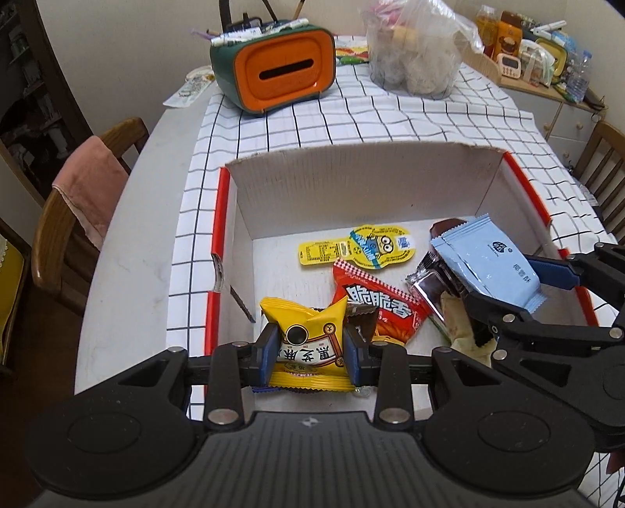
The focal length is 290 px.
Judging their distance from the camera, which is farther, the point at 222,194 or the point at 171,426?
the point at 222,194

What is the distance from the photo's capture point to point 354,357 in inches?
4.33

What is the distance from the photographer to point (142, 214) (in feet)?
1.183

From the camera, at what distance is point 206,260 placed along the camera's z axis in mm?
309

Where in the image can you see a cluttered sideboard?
(547,51)

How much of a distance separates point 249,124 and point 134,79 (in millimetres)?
629

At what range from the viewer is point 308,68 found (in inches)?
16.61

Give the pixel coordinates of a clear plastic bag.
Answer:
(414,51)

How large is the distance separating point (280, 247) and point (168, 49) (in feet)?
2.605

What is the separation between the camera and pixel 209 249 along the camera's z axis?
31.6 centimetres

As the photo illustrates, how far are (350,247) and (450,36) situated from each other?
15.79 inches

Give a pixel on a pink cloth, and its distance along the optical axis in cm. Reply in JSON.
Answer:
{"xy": [86, 207], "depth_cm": 45.6}

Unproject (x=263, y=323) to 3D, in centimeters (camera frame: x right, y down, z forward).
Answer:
(-4.2, 5.9, 26.3)

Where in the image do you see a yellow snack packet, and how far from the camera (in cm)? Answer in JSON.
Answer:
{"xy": [309, 336], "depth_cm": 14.2}

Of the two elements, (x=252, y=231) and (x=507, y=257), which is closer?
(x=507, y=257)

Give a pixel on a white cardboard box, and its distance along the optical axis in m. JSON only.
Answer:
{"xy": [352, 184], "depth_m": 0.269}

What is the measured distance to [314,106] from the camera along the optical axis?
0.462 m

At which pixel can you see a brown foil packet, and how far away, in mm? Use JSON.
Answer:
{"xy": [434, 274], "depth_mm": 260}

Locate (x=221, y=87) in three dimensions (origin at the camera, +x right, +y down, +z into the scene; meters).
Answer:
(-0.163, -0.320, 0.460)

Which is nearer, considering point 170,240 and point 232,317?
point 232,317

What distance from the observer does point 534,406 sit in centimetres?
5.1

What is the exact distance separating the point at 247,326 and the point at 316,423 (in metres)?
0.194

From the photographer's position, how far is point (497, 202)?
10.37 inches
